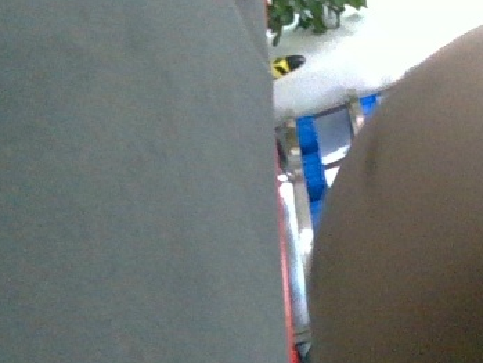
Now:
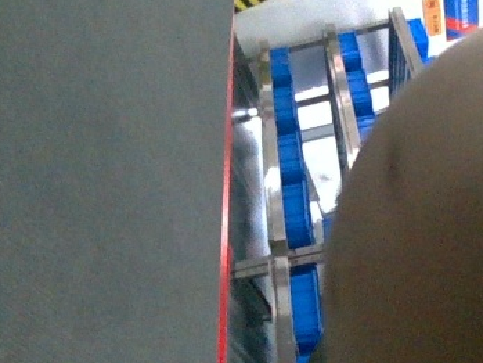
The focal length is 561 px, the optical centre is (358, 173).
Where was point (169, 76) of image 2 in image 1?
[225, 199]
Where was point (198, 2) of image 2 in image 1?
[241, 118]
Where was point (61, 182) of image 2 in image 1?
[160, 327]
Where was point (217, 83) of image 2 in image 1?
[263, 189]
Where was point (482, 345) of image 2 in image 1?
on the gripper
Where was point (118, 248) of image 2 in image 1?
out of view
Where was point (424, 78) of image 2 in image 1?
on the gripper
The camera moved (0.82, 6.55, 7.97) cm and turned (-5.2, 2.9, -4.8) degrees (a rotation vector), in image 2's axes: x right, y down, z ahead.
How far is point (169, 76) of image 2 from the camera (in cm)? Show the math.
In image 1: (225, 199)
Lens distortion: small
With the camera's turn undone = (225, 199) rotated by (5.2, -2.9, 4.8) degrees = (195, 136)
Disparity in y = 136 - 76 = 60 px
Pixels from centre = 136 - 173 = -37 px
Depth = (focal length · move down - pixels from centre · move ahead) / disparity = (561 · 6.55 - (-37) · 7.97) / 60 = (3674.55 - (-294.89)) / 60 = 3969.44 / 60 = 66.2 cm
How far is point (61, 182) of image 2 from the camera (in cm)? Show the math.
In image 1: (160, 327)
Lens distortion: small
With the camera's turn undone = (160, 327) rotated by (5.2, -2.9, 4.8) degrees = (121, 258)
Disparity in y = 258 - 182 = 76 px
Pixels from centre = 258 - 173 = 85 px
Depth = (focal length · move down - pixels from centre · move ahead) / disparity = (561 · 6.55 - 85 · 7.97) / 76 = (3674.55 - 677.45) / 76 = 2997.1 / 76 = 39.4 cm
